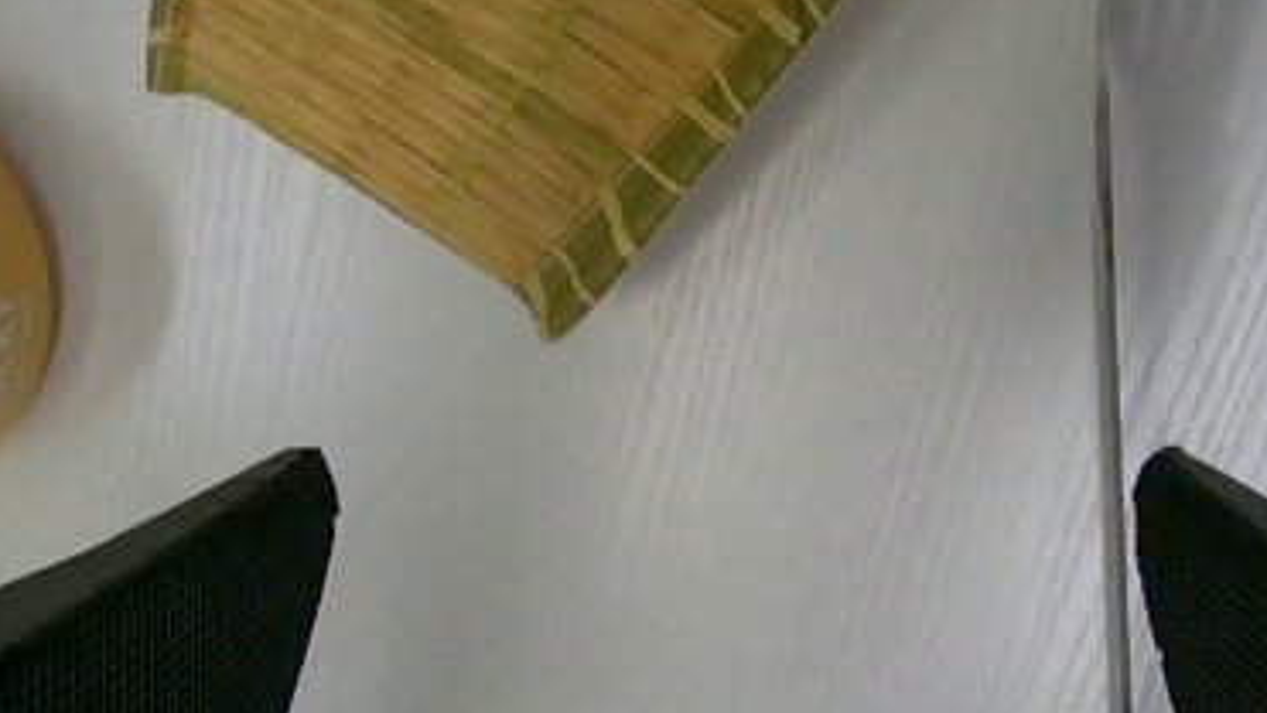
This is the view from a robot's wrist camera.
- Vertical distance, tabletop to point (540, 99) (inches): 0.9
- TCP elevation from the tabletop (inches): 7.1
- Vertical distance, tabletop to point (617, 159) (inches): 1.1
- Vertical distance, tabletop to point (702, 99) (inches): 1.2
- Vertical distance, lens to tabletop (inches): 12.5
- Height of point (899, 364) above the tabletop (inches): 0.0
